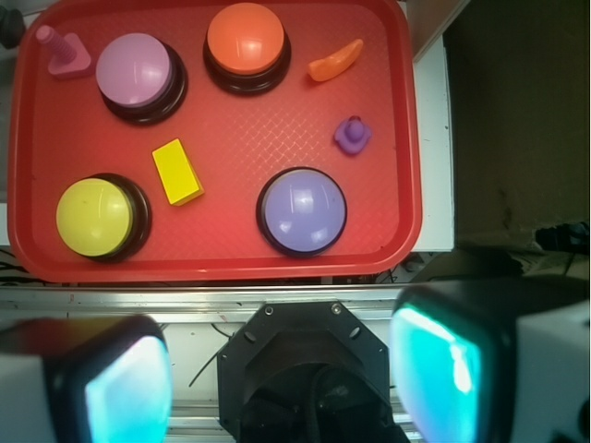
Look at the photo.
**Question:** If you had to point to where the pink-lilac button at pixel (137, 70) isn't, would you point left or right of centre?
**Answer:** Right.

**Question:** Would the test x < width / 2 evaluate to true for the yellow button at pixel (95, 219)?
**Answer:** Yes.

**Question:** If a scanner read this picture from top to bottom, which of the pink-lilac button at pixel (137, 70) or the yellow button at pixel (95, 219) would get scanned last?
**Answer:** The yellow button.

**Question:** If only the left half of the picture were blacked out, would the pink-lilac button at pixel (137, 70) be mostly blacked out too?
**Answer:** Yes.

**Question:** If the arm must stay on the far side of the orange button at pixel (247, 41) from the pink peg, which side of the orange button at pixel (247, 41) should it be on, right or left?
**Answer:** Right.

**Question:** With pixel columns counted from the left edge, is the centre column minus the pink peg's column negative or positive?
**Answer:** Positive.

